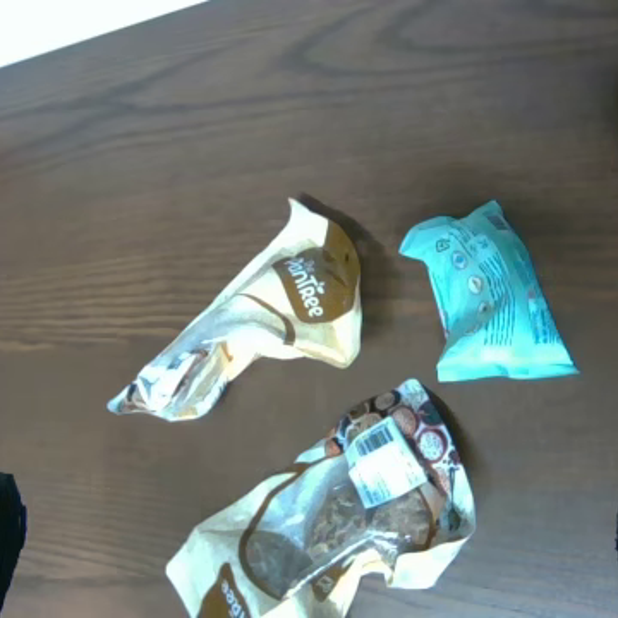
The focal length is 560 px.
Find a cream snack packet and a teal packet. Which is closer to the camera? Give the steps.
Cream snack packet: pixel (284, 315), depth ≈ 37.3 cm
Teal packet: pixel (505, 342), depth ≈ 32.7 cm
Depths: 32.7 < 37.3
Answer: teal packet
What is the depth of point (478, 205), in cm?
39.4
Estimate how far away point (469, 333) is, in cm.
33.5
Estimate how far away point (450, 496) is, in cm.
31.5
